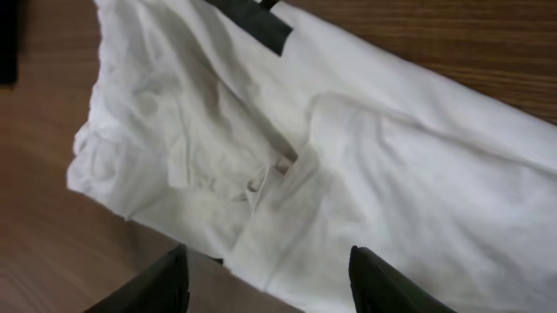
If the white fabric at pixel (374,174) were pushed to the right in the image, would it end up nearer the photo's centre? Return JSON.
=> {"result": "no"}
If the camera swivels sideways, in which direction, left or right, is the white fabric at pixel (374,174) lost before it is ever centred? Return JSON.
=> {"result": "left"}
